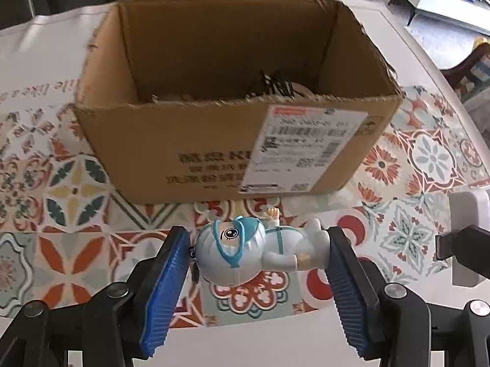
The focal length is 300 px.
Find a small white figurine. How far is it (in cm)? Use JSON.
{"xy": [233, 252], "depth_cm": 10.1}
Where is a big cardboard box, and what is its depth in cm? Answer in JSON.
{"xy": [197, 46], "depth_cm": 30.0}
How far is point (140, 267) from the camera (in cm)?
8.9
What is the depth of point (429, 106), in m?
0.42
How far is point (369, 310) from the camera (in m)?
0.07
